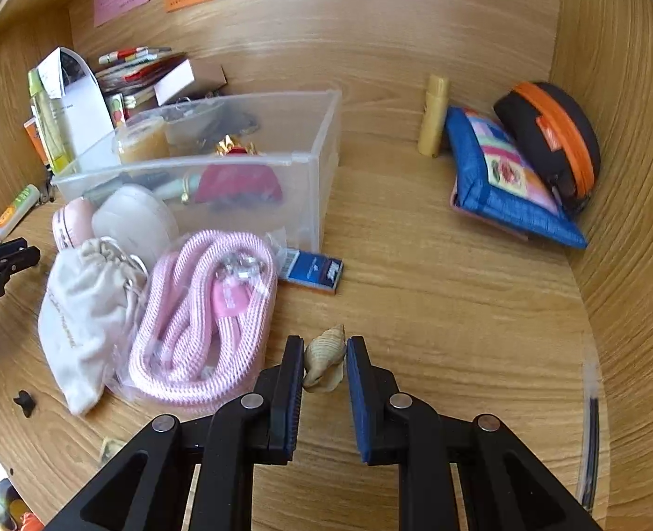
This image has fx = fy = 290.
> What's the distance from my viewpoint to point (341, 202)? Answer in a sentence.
I'd say 24.6 cm.
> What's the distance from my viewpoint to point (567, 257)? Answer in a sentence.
I'd say 20.7 cm.
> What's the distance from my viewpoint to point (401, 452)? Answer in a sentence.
I'd say 6.2 cm.
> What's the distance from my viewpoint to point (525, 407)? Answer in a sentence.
I'd say 12.3 cm.
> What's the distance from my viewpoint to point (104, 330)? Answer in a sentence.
I'd say 12.1 cm.
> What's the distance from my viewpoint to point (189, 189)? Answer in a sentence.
I'd say 16.8 cm.
